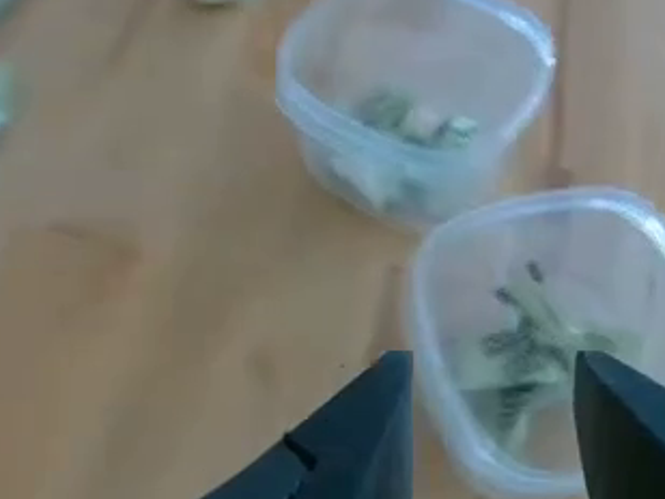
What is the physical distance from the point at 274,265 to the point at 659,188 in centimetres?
16.0

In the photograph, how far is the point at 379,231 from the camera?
26.7cm

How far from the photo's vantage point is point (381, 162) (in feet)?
0.72

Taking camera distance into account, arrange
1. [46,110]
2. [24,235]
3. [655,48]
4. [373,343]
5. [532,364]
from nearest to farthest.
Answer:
[532,364] < [373,343] < [24,235] < [46,110] < [655,48]

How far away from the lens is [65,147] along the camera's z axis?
0.29m

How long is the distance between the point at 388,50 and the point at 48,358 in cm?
18.2

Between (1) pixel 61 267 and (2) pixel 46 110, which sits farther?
(2) pixel 46 110

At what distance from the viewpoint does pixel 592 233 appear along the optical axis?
21.2 cm

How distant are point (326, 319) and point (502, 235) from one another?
0.07m

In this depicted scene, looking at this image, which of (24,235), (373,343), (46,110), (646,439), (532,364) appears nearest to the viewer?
(646,439)

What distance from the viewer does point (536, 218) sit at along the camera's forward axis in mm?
206

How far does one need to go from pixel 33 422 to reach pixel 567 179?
210 millimetres

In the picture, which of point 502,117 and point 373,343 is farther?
point 502,117

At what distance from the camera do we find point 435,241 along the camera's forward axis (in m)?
0.20

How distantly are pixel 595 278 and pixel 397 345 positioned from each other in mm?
71

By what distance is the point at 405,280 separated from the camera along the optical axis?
25.5 cm

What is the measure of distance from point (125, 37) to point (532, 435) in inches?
9.36

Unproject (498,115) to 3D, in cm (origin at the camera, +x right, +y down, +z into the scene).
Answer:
(6.9, -5.6, 28.6)

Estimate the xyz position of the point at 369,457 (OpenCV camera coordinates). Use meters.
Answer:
(0.004, 0.021, 0.070)

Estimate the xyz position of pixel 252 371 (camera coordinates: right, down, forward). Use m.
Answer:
(-0.025, 0.040, 0.238)

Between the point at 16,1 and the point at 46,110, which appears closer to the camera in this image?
the point at 46,110

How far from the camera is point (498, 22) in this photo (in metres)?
0.26

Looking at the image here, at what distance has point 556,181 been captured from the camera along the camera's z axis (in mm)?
278
